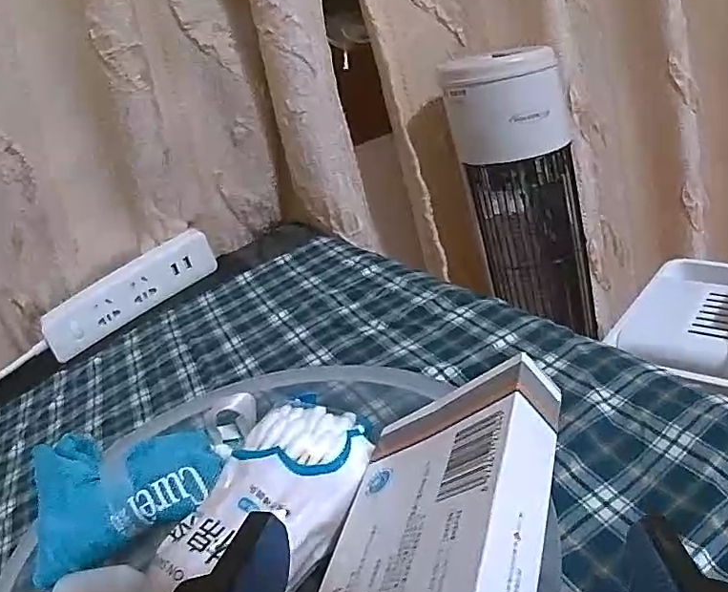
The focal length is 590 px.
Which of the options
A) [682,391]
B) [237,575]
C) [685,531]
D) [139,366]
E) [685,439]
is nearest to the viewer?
[237,575]

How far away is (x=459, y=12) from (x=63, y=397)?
0.548 m

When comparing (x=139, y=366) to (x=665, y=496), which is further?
(x=139, y=366)

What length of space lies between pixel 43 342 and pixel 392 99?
412 mm

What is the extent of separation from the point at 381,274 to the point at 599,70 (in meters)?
0.453

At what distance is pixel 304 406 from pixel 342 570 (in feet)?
0.224

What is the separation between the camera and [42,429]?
1.301ft

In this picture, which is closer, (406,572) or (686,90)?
(406,572)

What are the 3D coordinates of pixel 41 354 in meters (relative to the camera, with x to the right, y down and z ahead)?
(-0.332, 0.049, 0.536)

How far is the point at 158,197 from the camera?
54.3 centimetres

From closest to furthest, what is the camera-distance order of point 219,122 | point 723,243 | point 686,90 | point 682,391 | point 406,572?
1. point 406,572
2. point 682,391
3. point 219,122
4. point 686,90
5. point 723,243

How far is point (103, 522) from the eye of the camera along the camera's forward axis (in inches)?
7.87

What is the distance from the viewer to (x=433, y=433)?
0.549 ft

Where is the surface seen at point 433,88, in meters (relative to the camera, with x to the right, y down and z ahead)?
(0.068, -0.223, 0.601)

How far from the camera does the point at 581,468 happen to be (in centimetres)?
20.0

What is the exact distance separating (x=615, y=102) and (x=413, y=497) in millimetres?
698

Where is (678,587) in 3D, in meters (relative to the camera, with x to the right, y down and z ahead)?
(0.049, 0.045, 0.074)

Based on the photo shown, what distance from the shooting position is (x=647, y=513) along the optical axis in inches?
6.72

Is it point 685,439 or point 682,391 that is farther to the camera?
point 682,391

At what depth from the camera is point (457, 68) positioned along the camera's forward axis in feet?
1.718

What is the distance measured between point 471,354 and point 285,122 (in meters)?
0.333

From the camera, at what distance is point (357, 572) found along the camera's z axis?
0.460 ft

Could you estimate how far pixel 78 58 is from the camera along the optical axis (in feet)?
1.541
